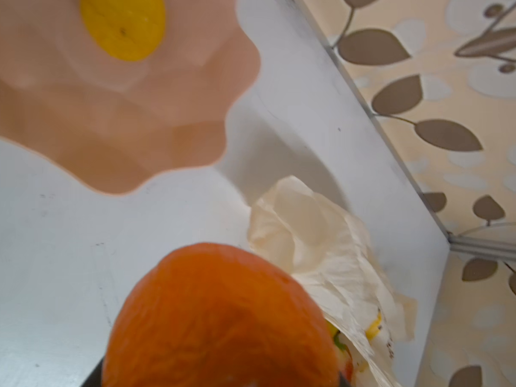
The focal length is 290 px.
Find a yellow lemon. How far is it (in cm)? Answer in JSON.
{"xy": [121, 8], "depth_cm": 21.1}
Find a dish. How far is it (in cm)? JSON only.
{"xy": [76, 118], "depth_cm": 23.3}
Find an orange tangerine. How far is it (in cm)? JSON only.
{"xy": [221, 348], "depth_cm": 6.1}
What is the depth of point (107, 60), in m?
0.26
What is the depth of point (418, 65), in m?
0.43
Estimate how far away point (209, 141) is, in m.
0.26
